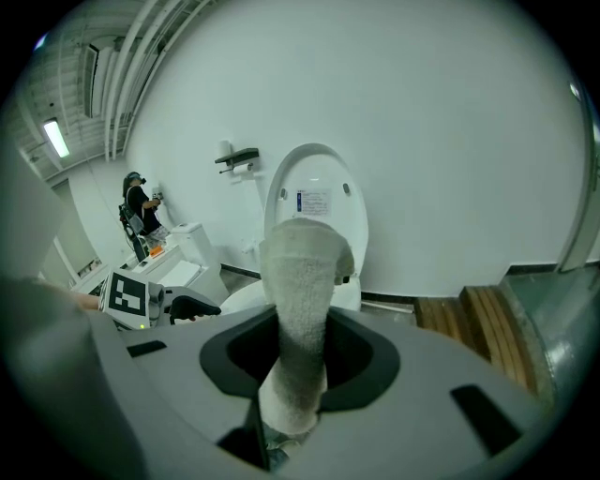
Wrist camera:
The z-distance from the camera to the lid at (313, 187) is 55 centimetres.
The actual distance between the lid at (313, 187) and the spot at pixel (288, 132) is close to 35 centimetres.
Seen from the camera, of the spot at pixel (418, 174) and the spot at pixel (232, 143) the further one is the spot at pixel (232, 143).
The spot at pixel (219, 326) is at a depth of 6 centimetres.
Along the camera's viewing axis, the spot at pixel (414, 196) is 54 centimetres out.
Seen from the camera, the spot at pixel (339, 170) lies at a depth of 49 centimetres.
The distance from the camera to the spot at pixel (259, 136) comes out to 67 centimetres.
